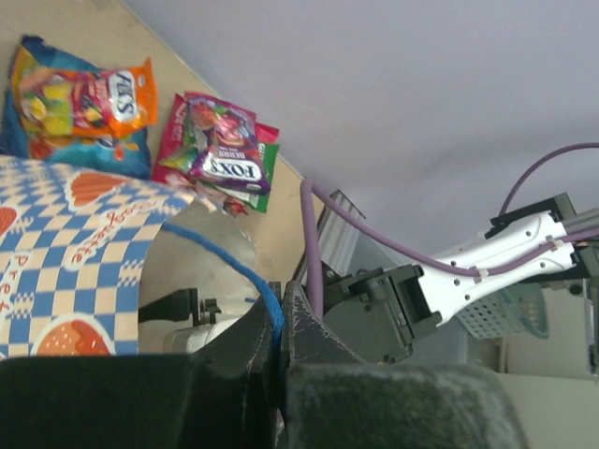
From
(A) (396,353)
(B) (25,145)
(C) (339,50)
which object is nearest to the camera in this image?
(A) (396,353)

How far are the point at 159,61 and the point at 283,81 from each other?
224 millimetres

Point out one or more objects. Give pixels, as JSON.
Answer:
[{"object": "blue cord handle", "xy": [219, 250]}]

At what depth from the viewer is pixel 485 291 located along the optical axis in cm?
35.0

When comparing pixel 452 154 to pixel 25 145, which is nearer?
pixel 25 145

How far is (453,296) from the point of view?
34.1 cm

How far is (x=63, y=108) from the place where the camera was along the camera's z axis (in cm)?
42.2

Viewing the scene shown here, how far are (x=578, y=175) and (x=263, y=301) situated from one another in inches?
28.39

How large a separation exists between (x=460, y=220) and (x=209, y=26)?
0.634 m

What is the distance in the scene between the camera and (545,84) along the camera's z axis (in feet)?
1.797

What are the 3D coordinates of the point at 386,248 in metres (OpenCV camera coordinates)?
(0.196, 0.049, 0.873)

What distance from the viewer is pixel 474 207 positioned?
751 mm

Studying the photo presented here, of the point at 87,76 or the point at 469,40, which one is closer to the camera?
the point at 87,76

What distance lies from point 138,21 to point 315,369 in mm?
776

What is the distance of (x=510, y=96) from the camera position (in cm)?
57.7

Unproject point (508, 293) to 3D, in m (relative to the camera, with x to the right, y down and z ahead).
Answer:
(0.480, 0.154, 0.847)

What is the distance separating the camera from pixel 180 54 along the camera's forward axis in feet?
2.322

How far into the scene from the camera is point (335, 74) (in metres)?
0.648
